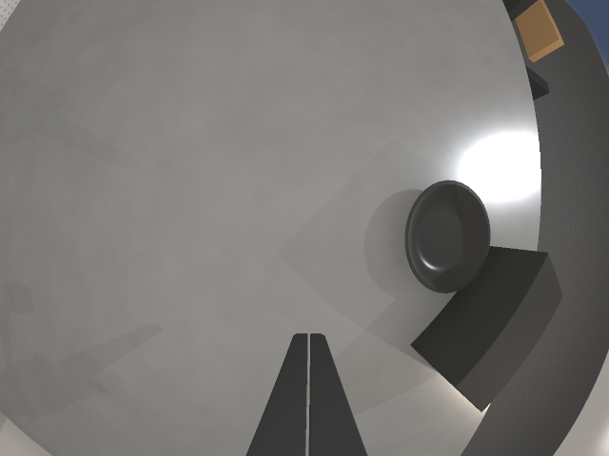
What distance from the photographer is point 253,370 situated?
17.5 cm

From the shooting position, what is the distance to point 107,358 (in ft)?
0.537

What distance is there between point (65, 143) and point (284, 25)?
233mm

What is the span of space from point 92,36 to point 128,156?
18.5cm

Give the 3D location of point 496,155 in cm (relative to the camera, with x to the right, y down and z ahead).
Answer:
(18.6, -7.1, 19.0)

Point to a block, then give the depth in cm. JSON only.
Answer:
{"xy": [492, 323], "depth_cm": 13.1}

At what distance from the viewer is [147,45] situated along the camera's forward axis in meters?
0.161

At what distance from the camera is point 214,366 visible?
17.3 cm

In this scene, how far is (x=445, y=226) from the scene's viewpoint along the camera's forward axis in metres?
0.181

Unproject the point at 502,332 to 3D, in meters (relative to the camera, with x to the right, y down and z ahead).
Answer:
(0.128, 0.067, 0.119)

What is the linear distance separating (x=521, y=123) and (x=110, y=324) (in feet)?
1.511

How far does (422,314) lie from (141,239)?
0.232 m

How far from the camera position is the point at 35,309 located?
15.4 cm

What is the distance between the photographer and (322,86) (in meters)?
0.175

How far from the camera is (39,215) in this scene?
154 mm

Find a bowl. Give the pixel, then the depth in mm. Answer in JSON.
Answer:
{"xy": [447, 237], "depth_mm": 182}
